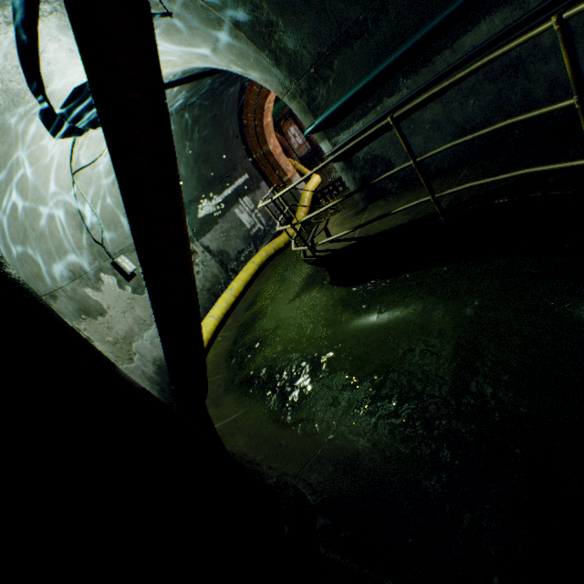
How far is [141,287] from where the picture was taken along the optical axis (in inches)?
252

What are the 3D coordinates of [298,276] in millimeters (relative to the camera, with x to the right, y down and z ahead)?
(184, -430, 7859)

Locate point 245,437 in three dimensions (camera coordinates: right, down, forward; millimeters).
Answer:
(-599, 1856, 3725)

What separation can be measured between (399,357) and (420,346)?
279 millimetres

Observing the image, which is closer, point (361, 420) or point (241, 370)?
point (361, 420)

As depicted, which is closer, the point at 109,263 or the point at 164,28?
the point at 164,28

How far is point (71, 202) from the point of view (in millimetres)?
5129

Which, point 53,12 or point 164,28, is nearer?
point 53,12

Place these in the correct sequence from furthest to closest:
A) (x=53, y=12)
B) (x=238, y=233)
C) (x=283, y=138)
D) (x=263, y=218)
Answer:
(x=283, y=138)
(x=263, y=218)
(x=238, y=233)
(x=53, y=12)

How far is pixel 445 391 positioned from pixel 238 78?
8885 mm

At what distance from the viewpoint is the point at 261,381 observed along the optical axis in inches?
192

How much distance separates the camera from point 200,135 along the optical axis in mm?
8180

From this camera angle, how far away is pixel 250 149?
1056 cm

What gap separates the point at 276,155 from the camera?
10.8 metres

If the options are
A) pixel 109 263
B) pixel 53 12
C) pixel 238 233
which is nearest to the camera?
pixel 53 12

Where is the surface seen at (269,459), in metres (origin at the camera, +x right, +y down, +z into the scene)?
(-0.24, 1.76, 3.07)

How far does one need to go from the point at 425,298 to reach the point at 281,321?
10.6 feet

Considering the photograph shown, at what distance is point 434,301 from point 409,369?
1.08m

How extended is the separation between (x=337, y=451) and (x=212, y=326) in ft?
16.0

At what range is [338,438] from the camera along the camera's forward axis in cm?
298

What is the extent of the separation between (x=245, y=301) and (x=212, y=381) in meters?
2.90

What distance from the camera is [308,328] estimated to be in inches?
216

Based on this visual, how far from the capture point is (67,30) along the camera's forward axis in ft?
9.26
